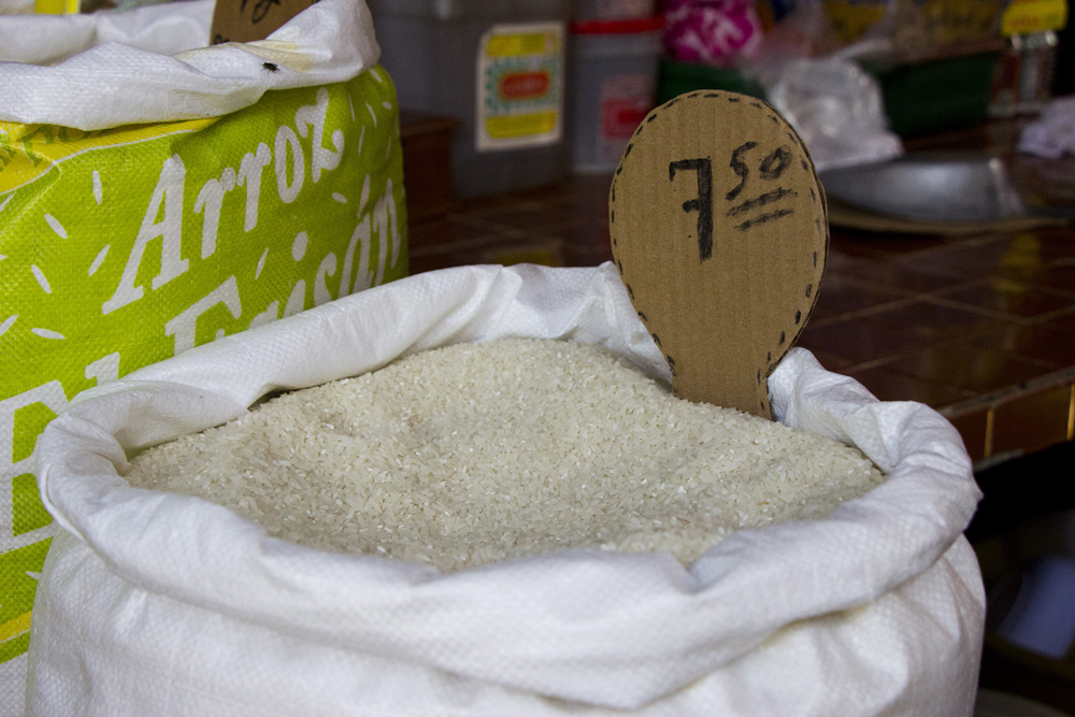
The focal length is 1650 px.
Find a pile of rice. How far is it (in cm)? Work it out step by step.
Position in the image: (507, 462)
Endpoints: (137, 457), (878, 473)
Apparent size = √((878 - 137)² + (473 - 457)²) = 741 px
Actual size ≈ 35.8 cm
Distance = focal length × actual size / apparent size = 1650 × 35.8 / 741 = 79.7 cm
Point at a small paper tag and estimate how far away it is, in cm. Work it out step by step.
Position in the image: (718, 242)
Endpoints: (705, 94), (734, 406)
Apparent size = √((734 - 705)² + (406 - 94)²) = 313 px
Actual size ≈ 15.6 cm
Distance = focal length × actual size / apparent size = 1650 × 15.6 / 313 = 82.2 cm
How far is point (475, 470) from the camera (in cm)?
80.6
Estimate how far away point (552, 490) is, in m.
0.789
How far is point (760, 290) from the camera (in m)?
0.808
